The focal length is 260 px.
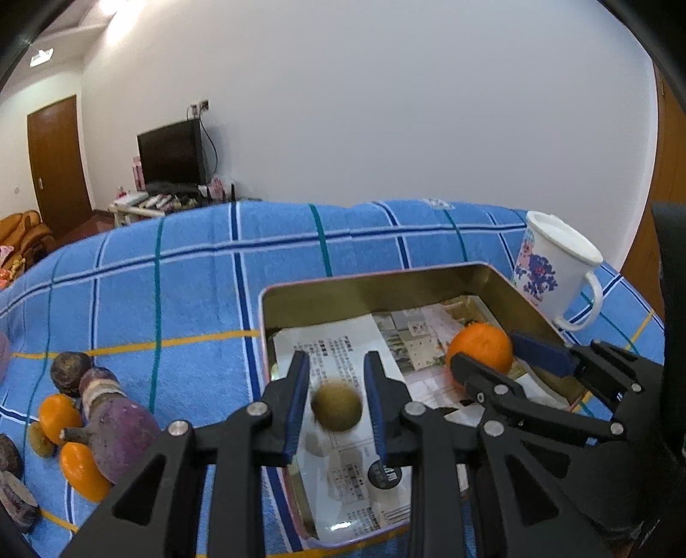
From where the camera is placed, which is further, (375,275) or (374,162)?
(374,162)

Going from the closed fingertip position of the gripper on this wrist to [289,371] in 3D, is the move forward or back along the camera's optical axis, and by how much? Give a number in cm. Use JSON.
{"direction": "back", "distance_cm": 2.8}

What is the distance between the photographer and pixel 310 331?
20.0cm

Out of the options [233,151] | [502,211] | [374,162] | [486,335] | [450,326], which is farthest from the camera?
[233,151]

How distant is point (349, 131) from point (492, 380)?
121.9 cm

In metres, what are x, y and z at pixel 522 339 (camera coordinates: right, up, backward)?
(0.126, -0.031, -0.143)

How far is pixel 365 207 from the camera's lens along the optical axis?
0.862 feet

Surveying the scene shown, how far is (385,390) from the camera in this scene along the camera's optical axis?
0.297 feet

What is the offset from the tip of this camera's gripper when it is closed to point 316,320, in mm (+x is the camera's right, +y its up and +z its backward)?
(-15, 15, -70)

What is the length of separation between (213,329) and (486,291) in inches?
9.69

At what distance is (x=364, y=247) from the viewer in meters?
0.24

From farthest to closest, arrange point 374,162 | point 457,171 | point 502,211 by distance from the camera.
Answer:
point 374,162 > point 457,171 > point 502,211

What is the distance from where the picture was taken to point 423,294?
21.9cm

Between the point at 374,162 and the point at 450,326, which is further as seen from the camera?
the point at 374,162

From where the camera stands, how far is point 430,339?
201 millimetres

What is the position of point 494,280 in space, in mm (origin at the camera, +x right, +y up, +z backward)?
(145, 13, -207)

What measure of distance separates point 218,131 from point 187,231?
1516 mm

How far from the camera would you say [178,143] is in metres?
1.24

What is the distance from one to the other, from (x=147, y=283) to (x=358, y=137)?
113.5cm

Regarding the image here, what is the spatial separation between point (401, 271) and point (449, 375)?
0.283 ft

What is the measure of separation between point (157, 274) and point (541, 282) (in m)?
0.36

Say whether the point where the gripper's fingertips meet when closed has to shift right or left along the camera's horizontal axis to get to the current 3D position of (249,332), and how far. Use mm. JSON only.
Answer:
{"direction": "left", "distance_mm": 68}

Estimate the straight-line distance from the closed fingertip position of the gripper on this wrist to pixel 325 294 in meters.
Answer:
0.07

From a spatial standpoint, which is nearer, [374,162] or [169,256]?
[169,256]

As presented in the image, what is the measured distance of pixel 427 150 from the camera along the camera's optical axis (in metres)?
0.96

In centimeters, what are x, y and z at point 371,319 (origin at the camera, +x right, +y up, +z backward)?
(2.9, -2.1, -21.2)

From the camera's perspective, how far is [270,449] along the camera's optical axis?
66 mm
